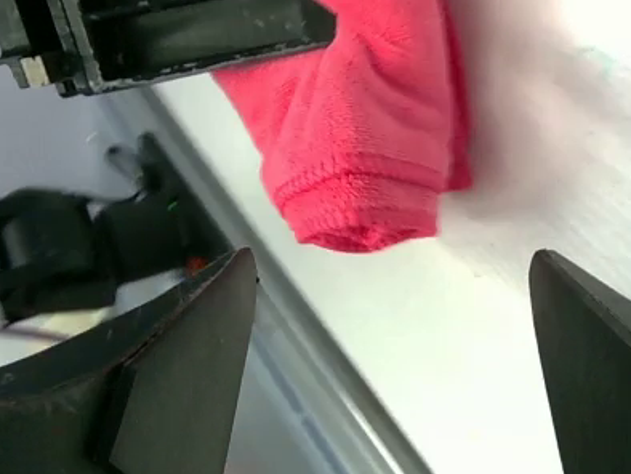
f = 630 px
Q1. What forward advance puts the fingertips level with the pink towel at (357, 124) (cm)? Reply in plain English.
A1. In the pointing direction, the distance still to close between the jaws and the pink towel is 5.2 cm.

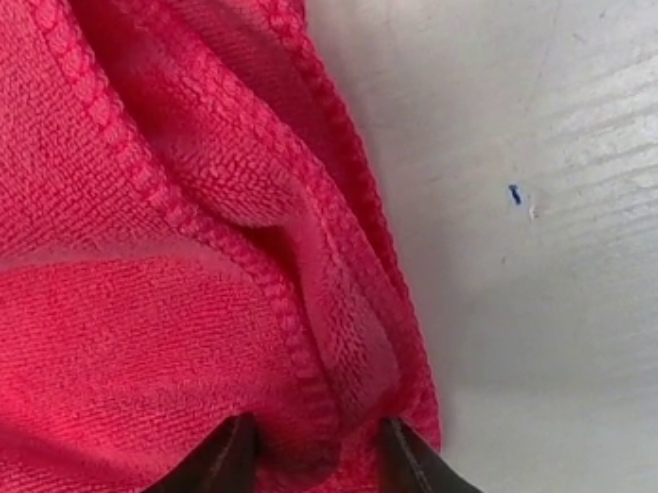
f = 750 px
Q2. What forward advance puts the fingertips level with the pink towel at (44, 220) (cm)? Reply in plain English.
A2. In the pointing direction, the distance still to close between the jaws and the pink towel is 0.9 cm.

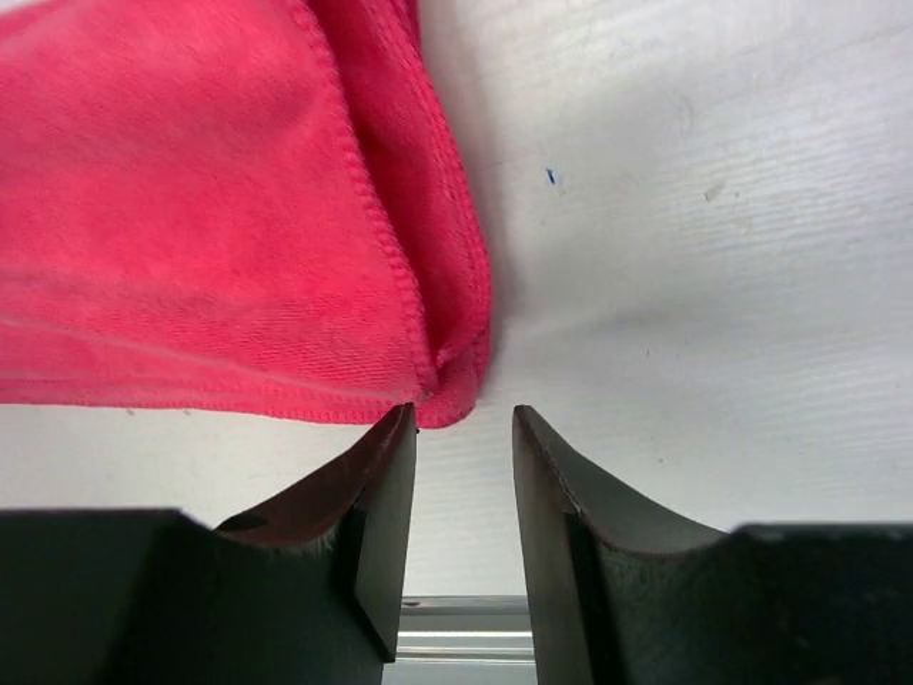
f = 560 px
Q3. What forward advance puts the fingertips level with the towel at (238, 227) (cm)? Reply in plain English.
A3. In the pointing direction, the distance still to close between the jaws and the towel is 5.8 cm.

